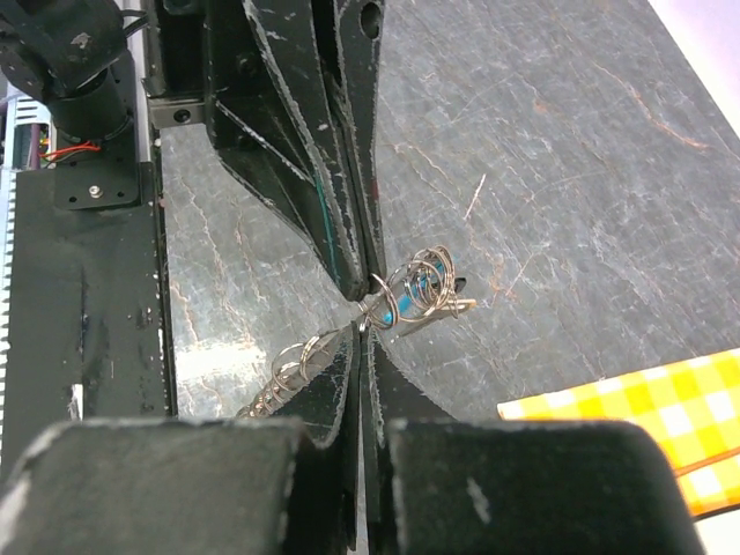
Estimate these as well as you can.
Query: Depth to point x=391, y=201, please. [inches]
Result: about 18.1 in
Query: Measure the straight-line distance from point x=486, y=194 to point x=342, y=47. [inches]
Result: about 15.0 in
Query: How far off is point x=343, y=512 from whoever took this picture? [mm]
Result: about 61 mm
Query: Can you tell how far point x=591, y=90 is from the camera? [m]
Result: about 0.574 m
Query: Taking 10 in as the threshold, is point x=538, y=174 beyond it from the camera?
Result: yes
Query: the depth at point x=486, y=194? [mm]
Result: about 482 mm
